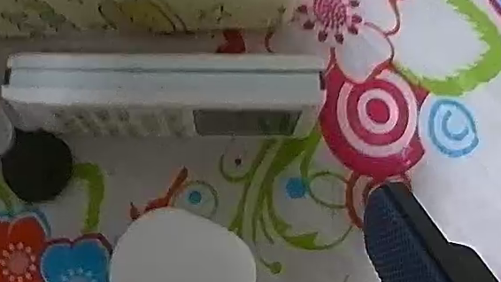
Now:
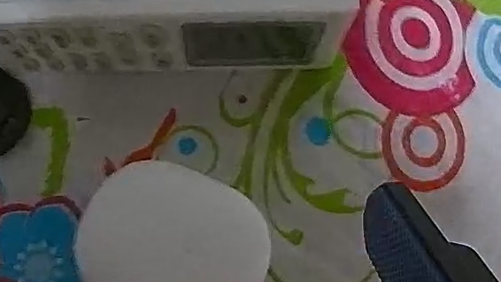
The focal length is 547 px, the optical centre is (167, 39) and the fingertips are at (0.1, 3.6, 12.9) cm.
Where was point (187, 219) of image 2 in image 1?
[193, 252]
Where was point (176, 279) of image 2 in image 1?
out of view
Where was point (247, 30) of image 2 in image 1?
[243, 112]
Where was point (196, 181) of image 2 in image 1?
[200, 224]
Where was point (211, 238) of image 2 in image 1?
[211, 267]
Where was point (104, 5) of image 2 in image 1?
[137, 95]
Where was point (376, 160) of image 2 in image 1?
[341, 210]
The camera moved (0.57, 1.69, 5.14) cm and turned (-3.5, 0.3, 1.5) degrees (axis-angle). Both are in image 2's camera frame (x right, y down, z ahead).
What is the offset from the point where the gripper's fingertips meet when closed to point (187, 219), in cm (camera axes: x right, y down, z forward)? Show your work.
Match in image 1: (193, 252)
Lens distortion: too large to triangulate
Depth by eye: about 14.6 cm
Right of the camera: about 0.6 cm
Down from the camera: about 5.0 cm
Offset = (right, down, depth) - fingertips = (0.6, 5.0, 14.6) - (0.1, 3.6, 12.9) = (0.5, 1.4, 1.7) cm
Is that point where the fingertips would close? maybe
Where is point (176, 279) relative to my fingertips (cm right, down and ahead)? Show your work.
Match in image 1: out of view, so can't triangulate
Depth by eye: about 14.0 cm
Right of the camera: about 0.3 cm
Down from the camera: about 6.6 cm
Offset = (right, down, depth) - fingertips = (0.3, 6.6, 14.0) - (0.1, 3.6, 12.9) = (0.2, 3.0, 1.1) cm
Is that point where the fingertips would close? no
